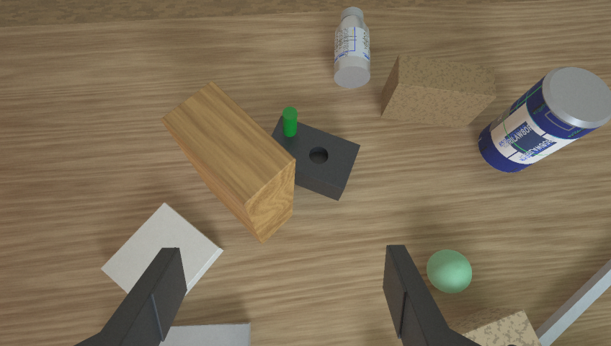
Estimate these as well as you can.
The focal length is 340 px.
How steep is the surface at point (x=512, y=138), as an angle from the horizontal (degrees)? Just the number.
90
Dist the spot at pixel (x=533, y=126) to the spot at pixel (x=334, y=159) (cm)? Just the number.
20
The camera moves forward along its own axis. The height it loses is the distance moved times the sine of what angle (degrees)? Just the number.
69
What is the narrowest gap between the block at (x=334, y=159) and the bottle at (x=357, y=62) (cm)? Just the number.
9
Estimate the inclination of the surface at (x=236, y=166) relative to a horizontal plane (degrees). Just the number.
0
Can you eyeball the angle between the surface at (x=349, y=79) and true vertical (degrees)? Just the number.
0
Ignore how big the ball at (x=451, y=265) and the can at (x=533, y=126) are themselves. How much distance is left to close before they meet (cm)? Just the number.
12
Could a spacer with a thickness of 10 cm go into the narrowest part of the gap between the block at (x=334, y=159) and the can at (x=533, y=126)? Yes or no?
yes
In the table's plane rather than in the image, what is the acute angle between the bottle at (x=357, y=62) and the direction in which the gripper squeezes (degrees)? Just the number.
87
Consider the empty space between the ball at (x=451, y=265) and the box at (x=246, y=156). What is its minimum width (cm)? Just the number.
15
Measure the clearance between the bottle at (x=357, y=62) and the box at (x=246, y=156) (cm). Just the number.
16
